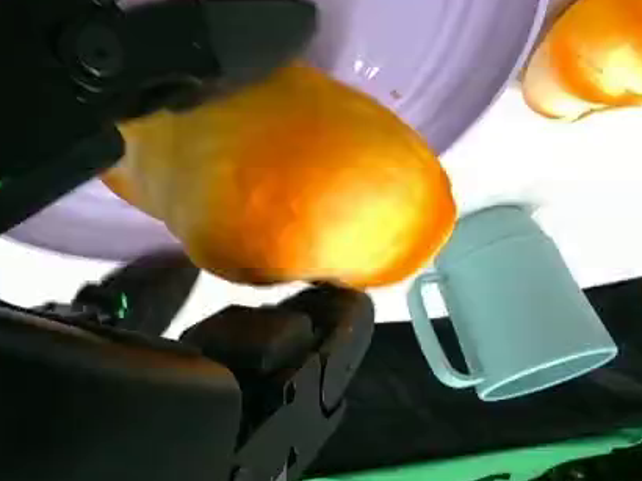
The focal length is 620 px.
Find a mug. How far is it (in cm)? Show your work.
Pixel: (528, 328)
Endpoints: (425, 355), (567, 270)
Span in the image = √((567 − 425)² + (355 − 270)²) = 165 px
Actual span ≈ 9.4 cm
Depth = focal length × actual span ÷ span in the image = 620 × 9.4 ÷ 165 = 35.3 cm
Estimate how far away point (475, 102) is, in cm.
22.8
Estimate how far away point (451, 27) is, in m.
0.211
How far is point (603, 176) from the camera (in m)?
0.357
